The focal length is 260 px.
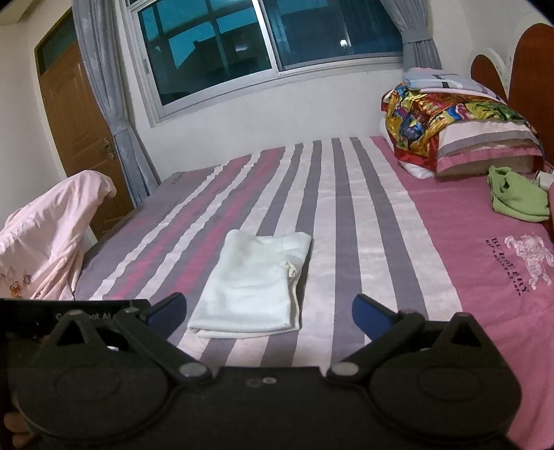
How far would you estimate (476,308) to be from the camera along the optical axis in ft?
1.01

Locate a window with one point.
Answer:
[270,45]

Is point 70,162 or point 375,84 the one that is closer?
point 375,84

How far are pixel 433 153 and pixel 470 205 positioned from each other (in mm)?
203

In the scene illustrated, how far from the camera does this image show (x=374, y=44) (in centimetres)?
109.2

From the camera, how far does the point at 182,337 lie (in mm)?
422

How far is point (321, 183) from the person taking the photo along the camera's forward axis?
864 mm

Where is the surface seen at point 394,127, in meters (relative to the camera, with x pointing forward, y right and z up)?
(0.855, 0.479, 0.424)

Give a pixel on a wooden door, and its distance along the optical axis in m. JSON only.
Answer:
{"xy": [80, 118], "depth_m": 1.503}

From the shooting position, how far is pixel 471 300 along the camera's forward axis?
323mm

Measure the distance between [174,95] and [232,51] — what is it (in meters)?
0.49

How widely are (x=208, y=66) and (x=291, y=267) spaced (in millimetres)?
1480

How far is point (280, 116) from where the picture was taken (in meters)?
1.38

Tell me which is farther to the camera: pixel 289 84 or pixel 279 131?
pixel 279 131

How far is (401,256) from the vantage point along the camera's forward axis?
47.1 cm

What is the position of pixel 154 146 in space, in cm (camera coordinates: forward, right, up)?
(158.6, -81.8, 62.7)

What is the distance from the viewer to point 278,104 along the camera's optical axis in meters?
1.34

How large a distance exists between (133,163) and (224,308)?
4.886 feet

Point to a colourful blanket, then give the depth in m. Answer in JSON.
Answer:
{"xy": [412, 118], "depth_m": 0.712}

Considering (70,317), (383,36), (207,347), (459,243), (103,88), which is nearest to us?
(70,317)
